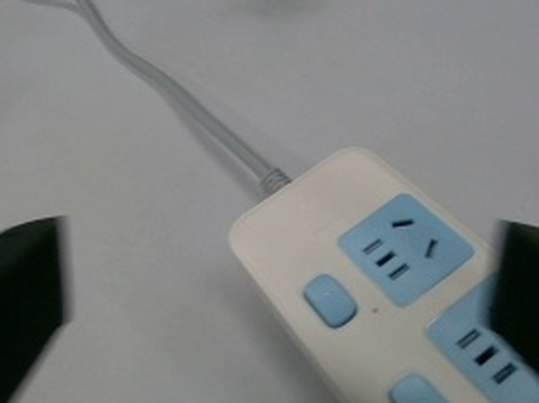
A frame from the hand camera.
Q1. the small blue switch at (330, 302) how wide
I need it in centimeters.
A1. approximately 1.2 centimeters

